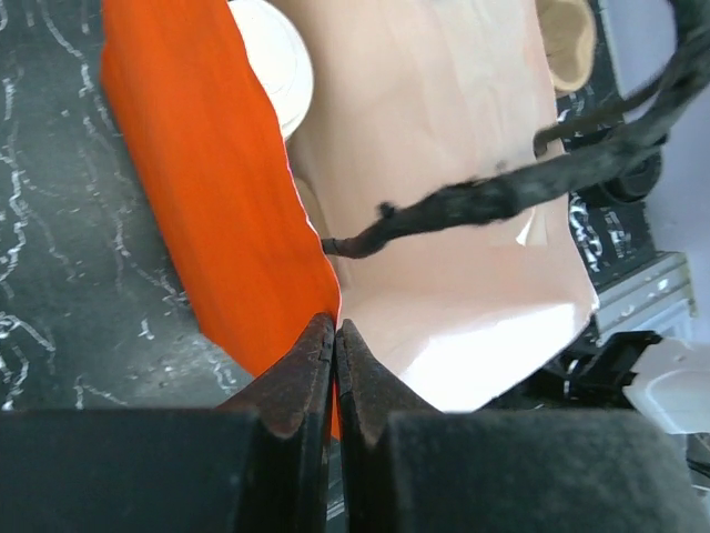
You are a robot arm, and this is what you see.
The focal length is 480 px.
- Pixel 7,160 and pixel 672,369: which one is nearer to the camera?
Options: pixel 7,160 | pixel 672,369
- pixel 7,160
- Pixel 601,288 and pixel 12,57: which one is nearer to the camera?
Options: pixel 12,57 | pixel 601,288
- pixel 12,57
- Pixel 145,303 and pixel 609,254: which one is nearer to the camera?
Options: pixel 145,303 | pixel 609,254
- pixel 145,303
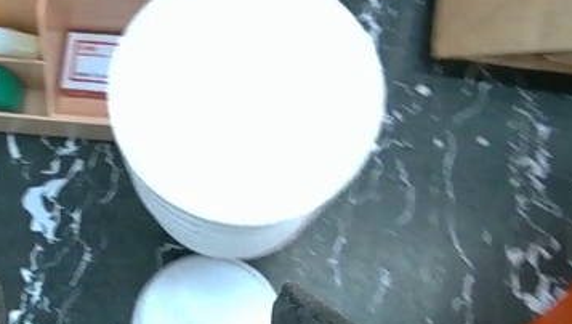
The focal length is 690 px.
- Pixel 175,215 and pixel 32,180: which one is nearer to the camera?
Options: pixel 175,215 | pixel 32,180
- pixel 175,215
- Pixel 164,100 and pixel 500,159: which one is nearer to the camera?
Options: pixel 164,100 | pixel 500,159
- pixel 164,100
- Pixel 313,132 and pixel 263,308: which one is nearer to the camera?
Options: pixel 313,132 | pixel 263,308
- pixel 313,132
